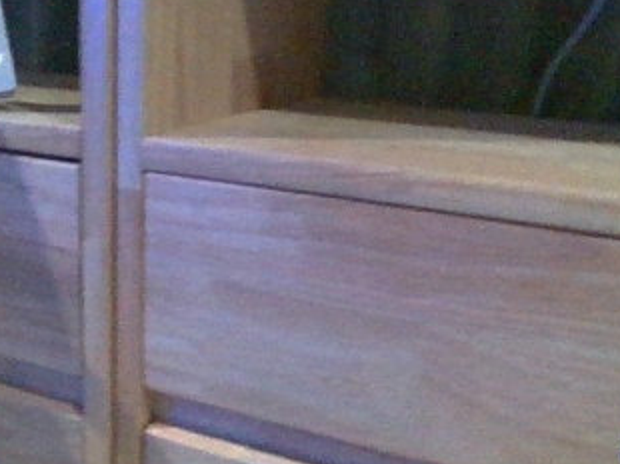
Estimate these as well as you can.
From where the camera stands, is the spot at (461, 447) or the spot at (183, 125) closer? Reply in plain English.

The spot at (461, 447) is closer to the camera.

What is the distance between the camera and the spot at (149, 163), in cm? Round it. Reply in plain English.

Close to 43 cm.

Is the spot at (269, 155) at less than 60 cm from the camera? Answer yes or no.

Yes

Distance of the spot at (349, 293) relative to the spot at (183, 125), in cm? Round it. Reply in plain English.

About 15 cm, straight-line.

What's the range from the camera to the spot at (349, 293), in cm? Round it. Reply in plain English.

It's 41 cm away.

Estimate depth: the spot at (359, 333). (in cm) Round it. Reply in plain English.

Estimated at 41 cm.

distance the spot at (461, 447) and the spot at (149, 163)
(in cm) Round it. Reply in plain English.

About 22 cm.

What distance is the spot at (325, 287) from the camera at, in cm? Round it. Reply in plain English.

The spot at (325, 287) sits about 41 cm away.

